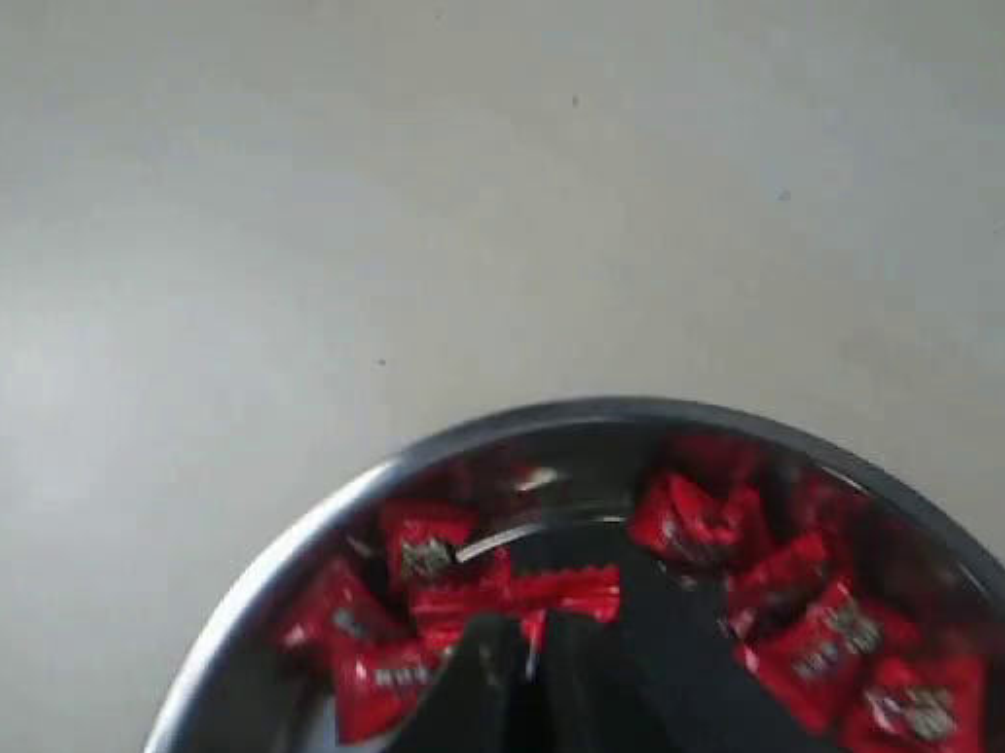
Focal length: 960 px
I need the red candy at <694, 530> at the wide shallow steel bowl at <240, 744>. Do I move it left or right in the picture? Left
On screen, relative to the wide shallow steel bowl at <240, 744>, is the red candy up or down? Up
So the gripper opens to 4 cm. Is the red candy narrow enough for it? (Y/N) Y
